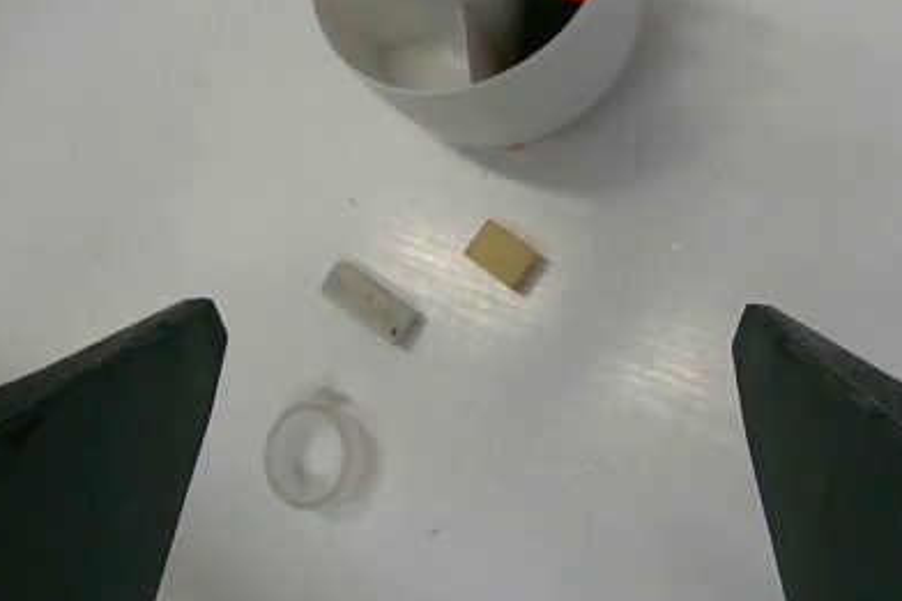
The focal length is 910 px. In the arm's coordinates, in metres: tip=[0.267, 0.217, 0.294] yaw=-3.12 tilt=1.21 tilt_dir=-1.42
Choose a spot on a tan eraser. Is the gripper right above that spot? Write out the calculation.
Tan eraser: at (495, 249)
Spot straight below the gripper: (716, 442)
Offset right in the image ~ -0.099 m
Offset up in the image ~ 0.094 m
Image right, in the arm's axes = (cos(yaw), sin(yaw)) = (cos(-3.12), sin(-3.12)) = (-1.000, -0.022)
Image up, in the arm's axes = (-sin(yaw), cos(yaw)) = (0.022, -1.000)
Move = offset right * image right + offset up * image up = -0.099 * (-1.000, -0.022) + 0.094 * (0.022, -1.000) = (0.101, -0.092) m
Target = tip + move = (0.267, 0.217) + (0.101, -0.092) = (0.368, 0.125) m
Length of the move = sqrt(0.101**2 + (-0.092)**2) = 0.137 m
Lined up (within 0.02 m)? 0.137 >= 0.02, so no
